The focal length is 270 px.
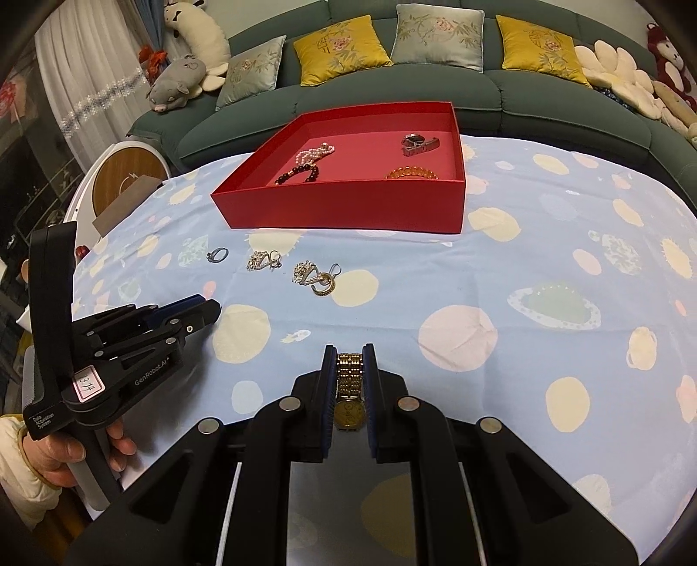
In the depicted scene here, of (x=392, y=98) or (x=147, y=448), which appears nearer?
(x=147, y=448)

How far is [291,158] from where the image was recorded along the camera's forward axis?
0.363 meters

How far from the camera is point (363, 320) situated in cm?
17.1

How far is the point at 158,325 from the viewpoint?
0.164m

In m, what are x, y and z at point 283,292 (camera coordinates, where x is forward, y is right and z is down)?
(0.202, -0.050, 0.008)

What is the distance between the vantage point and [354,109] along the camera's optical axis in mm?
345

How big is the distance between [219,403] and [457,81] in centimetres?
98.0

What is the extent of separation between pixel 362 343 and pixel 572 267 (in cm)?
17.2

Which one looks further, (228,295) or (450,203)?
(228,295)

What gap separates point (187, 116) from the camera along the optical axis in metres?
1.026

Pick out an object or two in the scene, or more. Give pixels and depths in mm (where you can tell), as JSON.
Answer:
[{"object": "gold watch", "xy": [349, 392], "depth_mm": 116}, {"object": "amber bracelet", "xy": [411, 173]}, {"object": "round white appliance", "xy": [121, 173]}]

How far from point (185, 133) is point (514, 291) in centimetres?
150.6

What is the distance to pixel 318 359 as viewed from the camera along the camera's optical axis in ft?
0.526

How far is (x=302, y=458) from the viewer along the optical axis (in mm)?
65

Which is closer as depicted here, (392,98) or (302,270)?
(302,270)

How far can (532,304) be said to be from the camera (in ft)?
0.481

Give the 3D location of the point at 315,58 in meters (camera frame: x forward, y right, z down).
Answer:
(0.901, -0.154, -1.024)

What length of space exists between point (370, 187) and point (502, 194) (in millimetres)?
137
